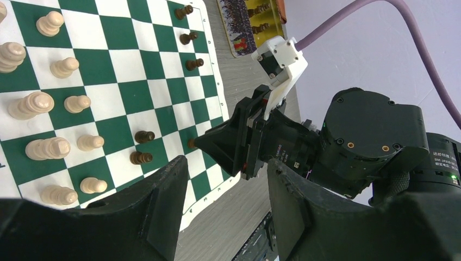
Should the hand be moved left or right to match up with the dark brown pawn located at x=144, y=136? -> Left
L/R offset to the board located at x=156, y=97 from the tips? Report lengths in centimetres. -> Left: 9 cm
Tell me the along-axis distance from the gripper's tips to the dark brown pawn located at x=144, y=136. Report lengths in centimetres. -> 9 cm
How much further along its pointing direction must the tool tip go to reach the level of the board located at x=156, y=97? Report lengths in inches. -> 6 in
